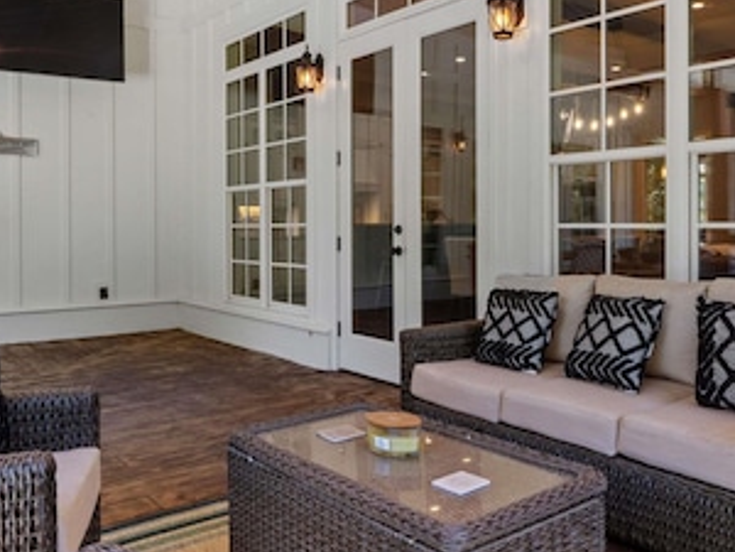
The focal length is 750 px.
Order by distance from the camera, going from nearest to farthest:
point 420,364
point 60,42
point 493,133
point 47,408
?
point 47,408 < point 420,364 < point 493,133 < point 60,42

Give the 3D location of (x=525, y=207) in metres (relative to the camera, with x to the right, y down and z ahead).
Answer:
(0.88, -0.38, 4.03)

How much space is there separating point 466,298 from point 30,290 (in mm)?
4748

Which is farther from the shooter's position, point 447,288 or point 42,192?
point 42,192

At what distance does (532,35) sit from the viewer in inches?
154

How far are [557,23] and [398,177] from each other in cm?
160

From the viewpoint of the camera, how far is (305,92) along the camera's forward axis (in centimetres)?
584

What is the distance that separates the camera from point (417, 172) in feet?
16.0

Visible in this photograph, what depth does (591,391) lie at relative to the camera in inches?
111

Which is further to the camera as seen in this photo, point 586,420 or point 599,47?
point 599,47

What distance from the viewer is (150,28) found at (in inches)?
311

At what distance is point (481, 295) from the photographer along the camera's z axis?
4.38m

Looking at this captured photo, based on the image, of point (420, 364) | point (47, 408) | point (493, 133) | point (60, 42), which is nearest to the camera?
point (47, 408)

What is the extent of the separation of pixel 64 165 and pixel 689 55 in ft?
20.3

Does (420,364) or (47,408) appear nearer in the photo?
(47,408)

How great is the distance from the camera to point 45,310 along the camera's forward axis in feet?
24.8

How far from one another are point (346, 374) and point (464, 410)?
2401 millimetres

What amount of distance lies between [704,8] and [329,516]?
269cm

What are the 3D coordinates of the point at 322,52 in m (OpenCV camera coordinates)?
(-0.31, -1.68, 5.62)

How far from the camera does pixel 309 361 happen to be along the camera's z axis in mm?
5880

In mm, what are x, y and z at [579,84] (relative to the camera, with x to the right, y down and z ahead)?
(1111, -998, 3745)

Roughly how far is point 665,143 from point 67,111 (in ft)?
19.9

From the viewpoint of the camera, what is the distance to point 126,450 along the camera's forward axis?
3916 mm
